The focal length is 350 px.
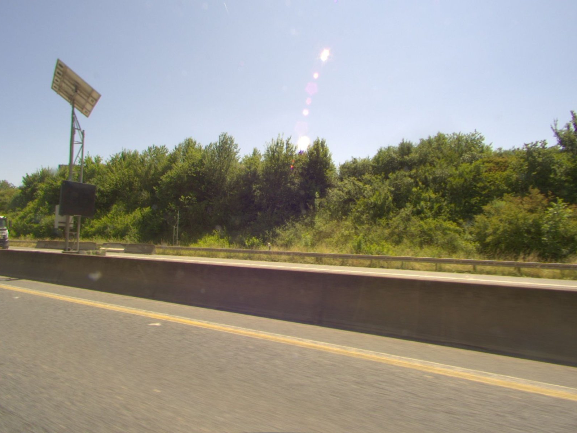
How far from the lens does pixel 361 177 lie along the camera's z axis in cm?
3646

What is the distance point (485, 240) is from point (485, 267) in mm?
4269

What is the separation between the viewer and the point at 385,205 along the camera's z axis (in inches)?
1267

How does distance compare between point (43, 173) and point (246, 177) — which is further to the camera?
point (43, 173)

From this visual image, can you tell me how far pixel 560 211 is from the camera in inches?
881

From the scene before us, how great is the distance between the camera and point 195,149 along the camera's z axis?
50.6 meters

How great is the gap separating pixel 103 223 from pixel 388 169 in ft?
117

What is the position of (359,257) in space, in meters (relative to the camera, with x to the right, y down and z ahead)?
(4.76, 2.69, 24.06)

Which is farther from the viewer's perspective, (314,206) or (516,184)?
(314,206)

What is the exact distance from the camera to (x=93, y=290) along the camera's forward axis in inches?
327

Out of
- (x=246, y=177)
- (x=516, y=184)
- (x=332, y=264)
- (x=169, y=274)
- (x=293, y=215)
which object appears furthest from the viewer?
(x=246, y=177)

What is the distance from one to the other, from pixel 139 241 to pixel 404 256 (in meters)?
30.3

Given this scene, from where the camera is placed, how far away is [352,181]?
3693cm

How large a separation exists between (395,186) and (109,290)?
1143 inches

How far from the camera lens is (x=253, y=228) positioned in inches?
1443

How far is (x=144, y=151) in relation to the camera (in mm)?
55400

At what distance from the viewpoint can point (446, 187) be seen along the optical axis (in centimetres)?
3041

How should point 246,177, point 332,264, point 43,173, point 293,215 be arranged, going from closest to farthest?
1. point 332,264
2. point 293,215
3. point 246,177
4. point 43,173

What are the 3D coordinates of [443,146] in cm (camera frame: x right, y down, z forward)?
(1480, -640, 3471)

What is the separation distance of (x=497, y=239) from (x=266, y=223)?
66.0 ft

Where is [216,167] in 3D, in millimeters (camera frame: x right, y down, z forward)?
(-8724, -5694, 42464)

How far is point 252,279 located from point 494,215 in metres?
25.2

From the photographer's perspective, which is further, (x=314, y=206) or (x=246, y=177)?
(x=246, y=177)
